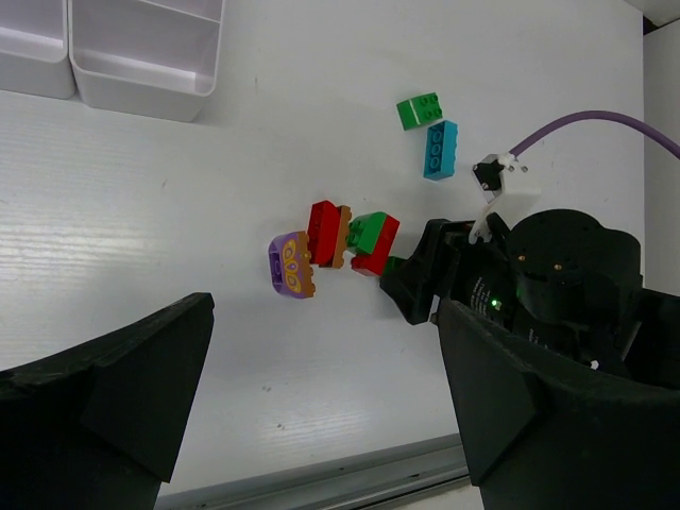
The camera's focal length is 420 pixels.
Input: how far sideways is the white plastic divided tray at (143, 90) from the tool tip
Output: 0.141m to the left
Input: What is the forward (approach-axis) distance from the jaw tips to the teal brick at (440, 149)?
Output: 0.326m
Input: How far forward until the jaws are level with the red brick at (325, 232)?
Output: 0.195m
Input: If you want to line up with the green brick at (421, 109), is it a left or a right move?
Output: Right
Input: Approach-axis distance from fingertips to the white plastic divided tray at (143, 90), please.
Output: 0.207m
Input: Sideways adjustment for the teal brick at (440, 149)?
Output: 0.120m to the right
